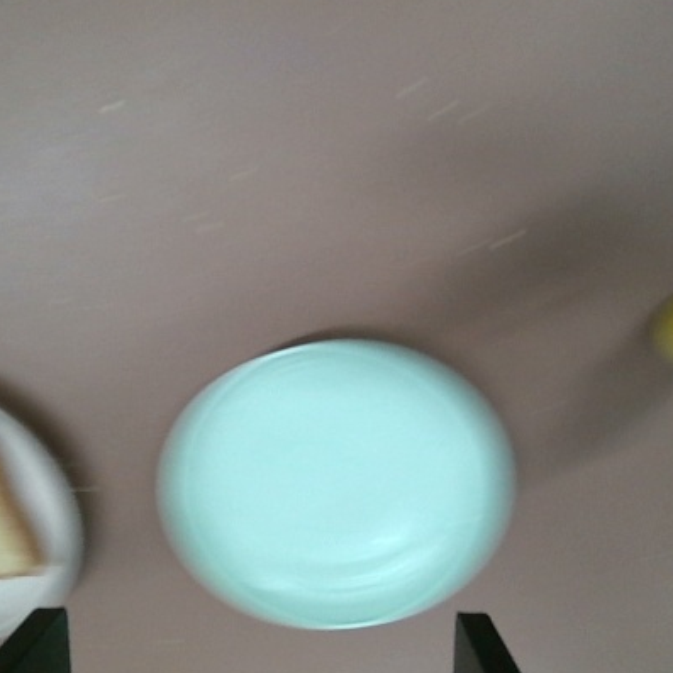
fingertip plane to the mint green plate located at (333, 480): 251 mm
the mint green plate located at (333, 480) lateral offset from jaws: right by 26 mm
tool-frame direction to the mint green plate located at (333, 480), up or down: down
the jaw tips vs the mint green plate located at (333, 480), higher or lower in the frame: lower
